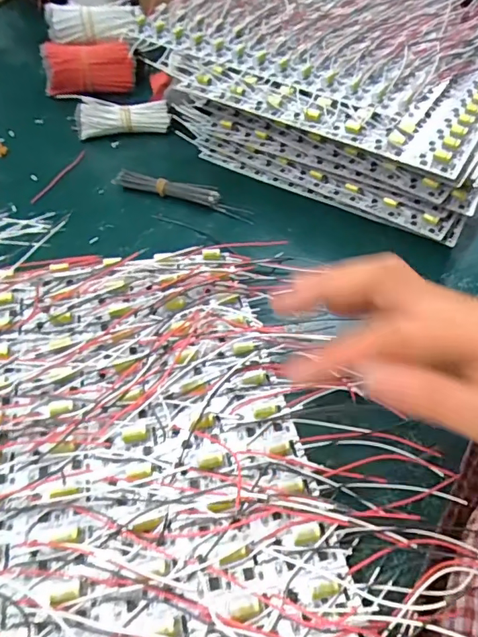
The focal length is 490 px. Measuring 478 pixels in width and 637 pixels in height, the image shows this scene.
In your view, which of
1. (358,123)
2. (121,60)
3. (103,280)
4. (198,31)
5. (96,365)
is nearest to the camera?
(96,365)

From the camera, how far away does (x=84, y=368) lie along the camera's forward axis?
0.917ft

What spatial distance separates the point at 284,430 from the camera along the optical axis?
0.266 m

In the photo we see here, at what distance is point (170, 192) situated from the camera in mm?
420

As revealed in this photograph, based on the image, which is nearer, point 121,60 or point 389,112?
point 389,112

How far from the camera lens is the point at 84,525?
0.730 ft

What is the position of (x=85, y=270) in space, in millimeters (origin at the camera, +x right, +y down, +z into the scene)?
(-104, -33, 333)

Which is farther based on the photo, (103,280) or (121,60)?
(121,60)

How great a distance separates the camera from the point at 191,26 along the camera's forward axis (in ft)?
1.592

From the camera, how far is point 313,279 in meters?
0.251

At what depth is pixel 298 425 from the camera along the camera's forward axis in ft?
0.877

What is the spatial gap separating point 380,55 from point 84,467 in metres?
0.418

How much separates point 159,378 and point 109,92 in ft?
1.348

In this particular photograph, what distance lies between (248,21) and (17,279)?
349mm

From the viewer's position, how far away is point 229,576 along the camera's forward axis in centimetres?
21.2

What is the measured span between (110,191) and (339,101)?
206mm

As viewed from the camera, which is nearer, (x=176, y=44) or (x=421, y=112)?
(x=421, y=112)

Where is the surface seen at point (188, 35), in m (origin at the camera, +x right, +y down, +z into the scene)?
(-0.049, -0.275, 0.475)

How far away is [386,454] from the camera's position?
0.264 meters

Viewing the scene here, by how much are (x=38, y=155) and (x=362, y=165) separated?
297 mm

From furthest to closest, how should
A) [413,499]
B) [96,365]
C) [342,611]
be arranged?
1. [96,365]
2. [413,499]
3. [342,611]

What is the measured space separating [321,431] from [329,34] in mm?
387

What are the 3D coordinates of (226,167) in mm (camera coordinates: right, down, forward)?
(-12, -145, 468)
